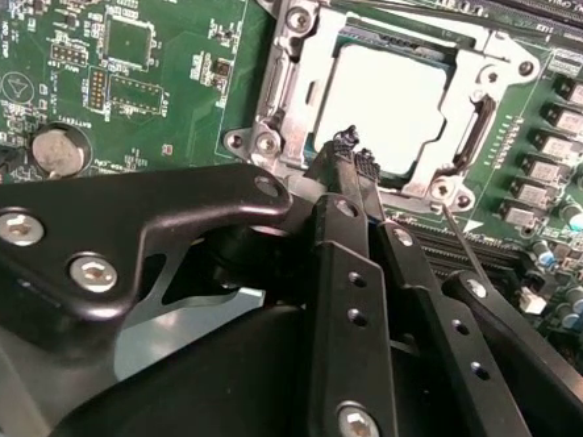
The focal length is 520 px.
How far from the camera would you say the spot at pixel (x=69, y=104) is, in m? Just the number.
0.199
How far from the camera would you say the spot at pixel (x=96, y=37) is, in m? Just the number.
0.185
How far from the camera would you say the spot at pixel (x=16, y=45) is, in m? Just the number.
0.189
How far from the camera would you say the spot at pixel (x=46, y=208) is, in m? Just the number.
0.080
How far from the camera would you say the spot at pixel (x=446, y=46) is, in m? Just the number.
0.177
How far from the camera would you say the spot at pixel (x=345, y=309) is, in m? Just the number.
0.085
